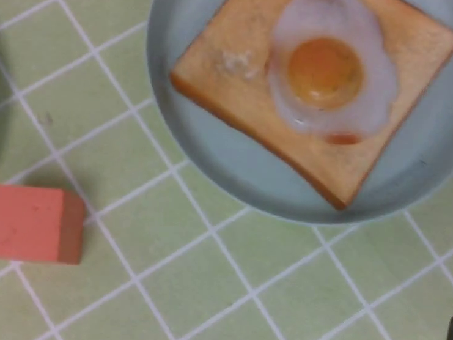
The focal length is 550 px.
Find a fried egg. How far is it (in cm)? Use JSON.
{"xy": [330, 69], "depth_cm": 29.1}
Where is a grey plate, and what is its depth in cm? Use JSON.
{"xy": [439, 133], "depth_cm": 31.2}
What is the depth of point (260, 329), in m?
0.295
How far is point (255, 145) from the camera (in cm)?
30.7
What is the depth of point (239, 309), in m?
0.296
